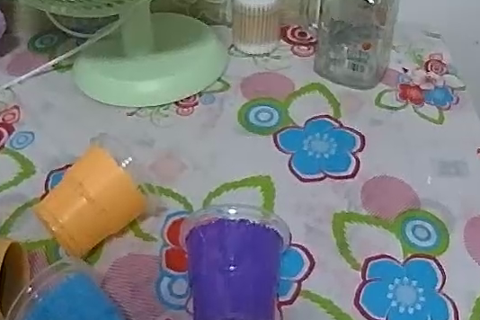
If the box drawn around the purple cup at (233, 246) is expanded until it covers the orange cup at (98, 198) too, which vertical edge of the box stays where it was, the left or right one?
Right
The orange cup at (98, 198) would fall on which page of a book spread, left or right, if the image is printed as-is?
Left
